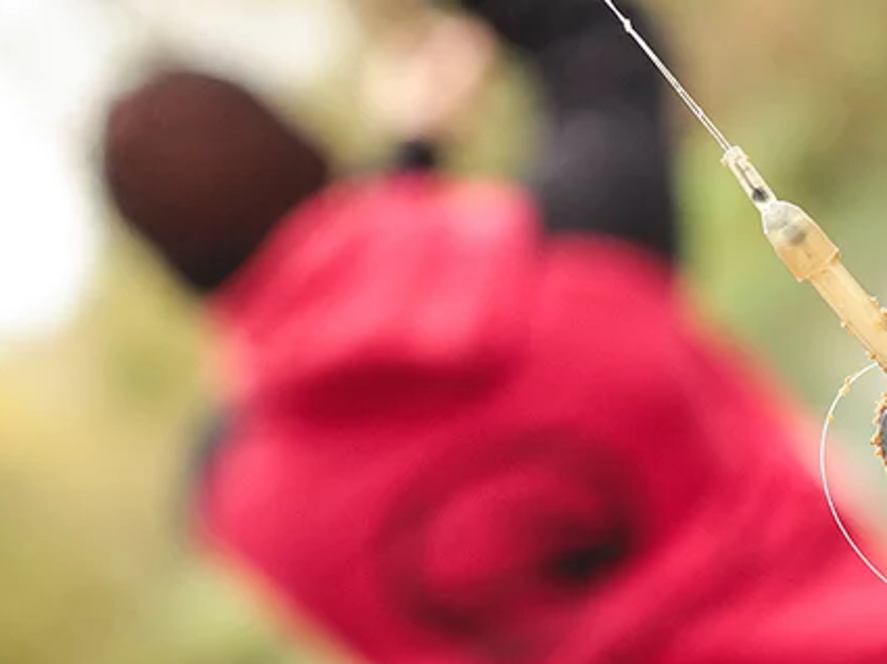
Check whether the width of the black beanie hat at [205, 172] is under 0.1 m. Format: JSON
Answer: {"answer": false}
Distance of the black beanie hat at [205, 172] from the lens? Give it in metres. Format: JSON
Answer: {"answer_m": 2.01}
